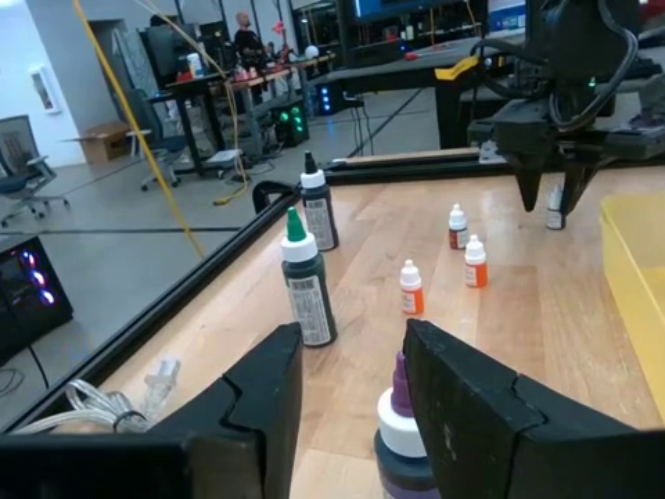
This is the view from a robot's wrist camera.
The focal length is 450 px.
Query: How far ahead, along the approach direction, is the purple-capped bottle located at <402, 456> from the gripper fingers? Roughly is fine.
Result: 0.07 meters
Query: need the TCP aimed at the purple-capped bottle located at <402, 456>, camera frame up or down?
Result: down
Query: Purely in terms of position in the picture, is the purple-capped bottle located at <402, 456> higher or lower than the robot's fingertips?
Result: lower
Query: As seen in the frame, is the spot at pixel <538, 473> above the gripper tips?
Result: no
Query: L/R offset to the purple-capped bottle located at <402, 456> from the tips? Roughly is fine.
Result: right 0.04 meters
